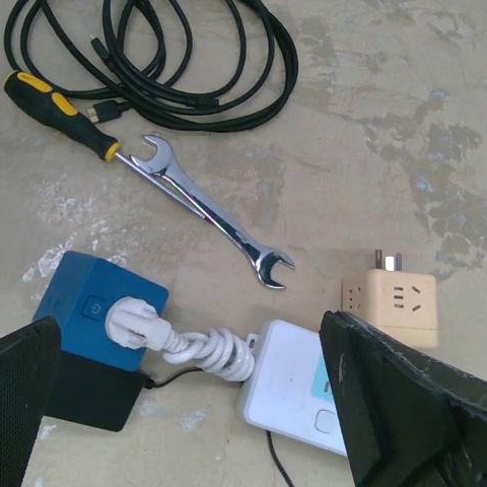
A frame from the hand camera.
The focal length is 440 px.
Which is the farther of the beige adapter @ (392,296) and the blue box @ (89,283) from the gripper's fingertips? beige adapter
Tell me: left or right, which way does the wrench @ (161,167) have to move in this photo to be in line with the gripper? right
Taking the screwdriver @ (29,91) as reference, does the wrench @ (161,167) lie to the right or left of it in the picture? right
To place the wrench @ (161,167) at the blue box @ (89,283), would a person move it down or up in the picture? down
